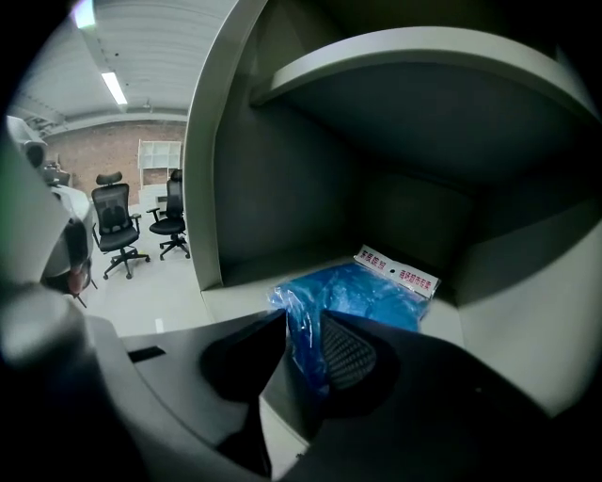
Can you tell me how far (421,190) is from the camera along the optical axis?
0.936 ft

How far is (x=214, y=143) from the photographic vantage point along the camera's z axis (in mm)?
86

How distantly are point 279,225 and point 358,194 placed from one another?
28.3 cm

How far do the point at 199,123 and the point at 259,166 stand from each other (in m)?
0.081

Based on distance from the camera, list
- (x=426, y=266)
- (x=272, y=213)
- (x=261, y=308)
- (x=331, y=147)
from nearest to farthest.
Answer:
(x=261, y=308) → (x=272, y=213) → (x=331, y=147) → (x=426, y=266)

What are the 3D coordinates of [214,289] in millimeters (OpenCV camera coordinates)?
(-93, 51, 131)

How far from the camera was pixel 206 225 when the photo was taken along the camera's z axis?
10.7cm

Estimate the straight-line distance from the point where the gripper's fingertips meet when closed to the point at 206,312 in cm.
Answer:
8.6

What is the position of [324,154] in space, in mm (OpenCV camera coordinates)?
(35, -145, 218)

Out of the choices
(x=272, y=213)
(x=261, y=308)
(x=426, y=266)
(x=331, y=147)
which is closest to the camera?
(x=261, y=308)

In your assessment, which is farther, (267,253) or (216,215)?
(267,253)

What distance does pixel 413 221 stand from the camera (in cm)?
31.5

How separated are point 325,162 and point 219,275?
23.5 cm

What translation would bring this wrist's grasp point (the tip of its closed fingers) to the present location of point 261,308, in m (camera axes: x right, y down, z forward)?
(-0.032, 0.011, 0.018)

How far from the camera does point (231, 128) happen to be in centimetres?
11.0

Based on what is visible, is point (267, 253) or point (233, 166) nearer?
point (233, 166)

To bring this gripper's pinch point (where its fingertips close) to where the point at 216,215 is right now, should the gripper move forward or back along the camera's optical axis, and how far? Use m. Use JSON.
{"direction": "forward", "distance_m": 0.030}

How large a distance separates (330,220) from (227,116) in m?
0.266

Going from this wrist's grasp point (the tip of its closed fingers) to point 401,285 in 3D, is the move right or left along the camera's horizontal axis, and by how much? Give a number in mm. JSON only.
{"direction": "right", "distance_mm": 144}

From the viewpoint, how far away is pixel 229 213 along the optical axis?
14.8 centimetres

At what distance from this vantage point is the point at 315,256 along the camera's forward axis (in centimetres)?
23.9

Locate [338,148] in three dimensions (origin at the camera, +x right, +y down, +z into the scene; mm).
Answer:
(65, -175, 237)

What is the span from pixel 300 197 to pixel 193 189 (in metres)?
0.155

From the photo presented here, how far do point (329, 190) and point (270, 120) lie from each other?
170 millimetres

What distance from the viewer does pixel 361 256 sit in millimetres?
229

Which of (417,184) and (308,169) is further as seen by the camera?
(417,184)

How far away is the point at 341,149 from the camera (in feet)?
0.808
